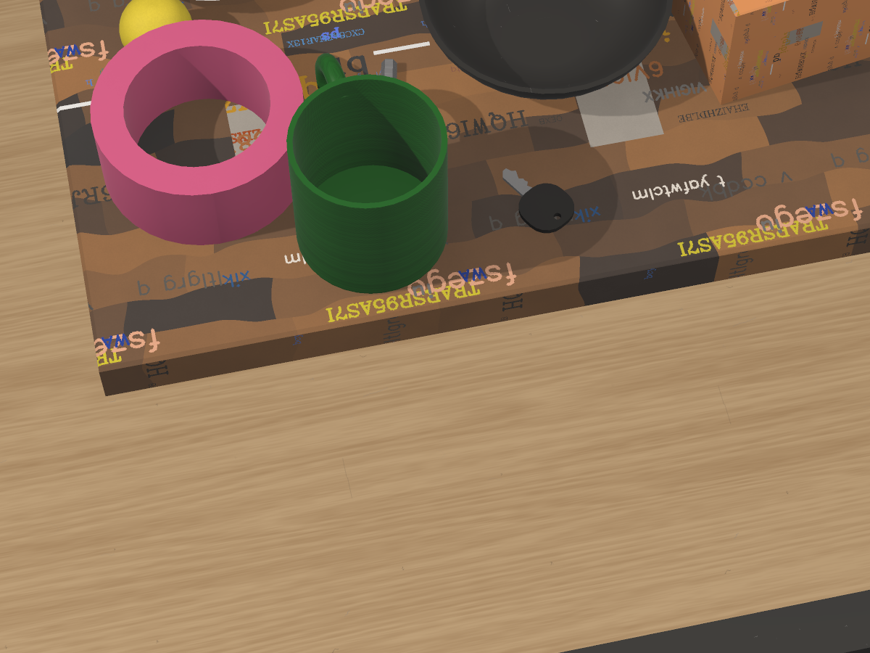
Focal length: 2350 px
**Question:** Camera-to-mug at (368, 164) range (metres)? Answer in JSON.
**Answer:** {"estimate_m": 1.25}

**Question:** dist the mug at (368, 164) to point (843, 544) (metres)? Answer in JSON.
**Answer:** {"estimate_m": 1.01}

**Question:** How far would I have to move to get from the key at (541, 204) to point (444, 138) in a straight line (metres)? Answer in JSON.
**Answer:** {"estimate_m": 0.09}

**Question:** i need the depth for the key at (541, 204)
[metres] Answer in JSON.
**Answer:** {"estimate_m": 1.23}

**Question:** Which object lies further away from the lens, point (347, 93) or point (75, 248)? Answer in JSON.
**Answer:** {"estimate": "point (75, 248)"}

